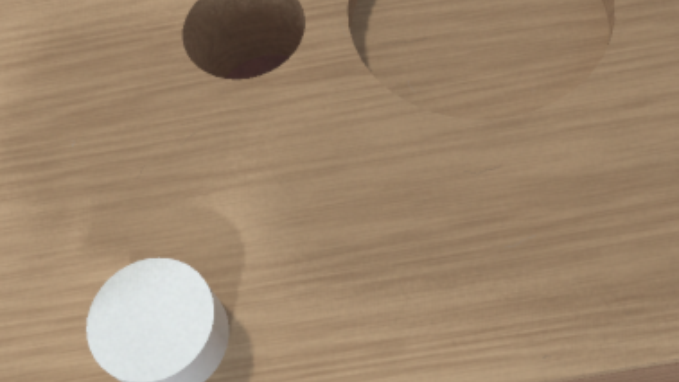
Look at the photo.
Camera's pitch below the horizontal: 64°
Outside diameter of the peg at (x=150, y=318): 0.8 in
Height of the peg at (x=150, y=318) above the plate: 0.4 in
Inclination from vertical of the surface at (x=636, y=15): 90°
